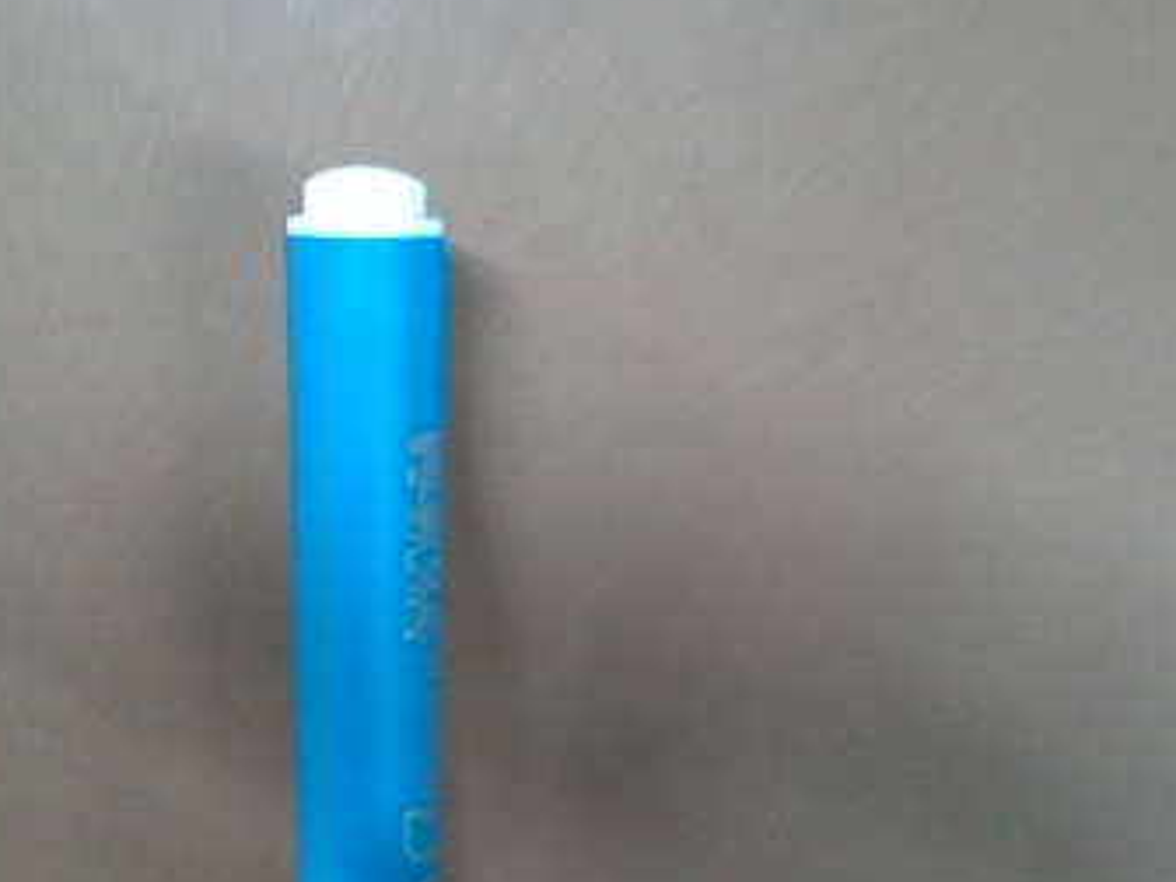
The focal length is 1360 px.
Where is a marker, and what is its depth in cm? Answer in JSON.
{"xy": [365, 246], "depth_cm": 12.4}
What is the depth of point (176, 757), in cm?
17.1
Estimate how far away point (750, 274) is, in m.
0.156
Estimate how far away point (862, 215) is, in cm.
15.4
